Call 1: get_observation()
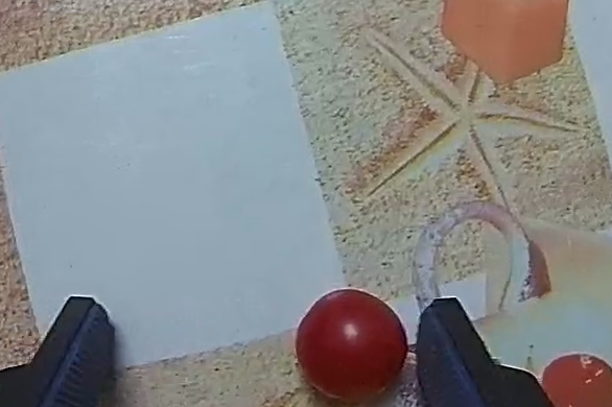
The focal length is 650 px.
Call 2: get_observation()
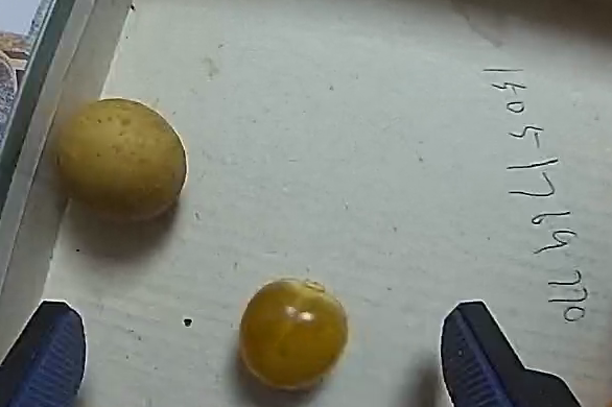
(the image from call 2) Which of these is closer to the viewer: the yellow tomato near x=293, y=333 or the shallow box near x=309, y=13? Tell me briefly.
Pretty sure it's the yellow tomato.

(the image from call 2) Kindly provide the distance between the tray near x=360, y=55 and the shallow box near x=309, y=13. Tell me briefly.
Approximately 1.6 cm.

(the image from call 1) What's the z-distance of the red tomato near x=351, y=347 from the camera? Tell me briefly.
Roughly 10.8 cm.

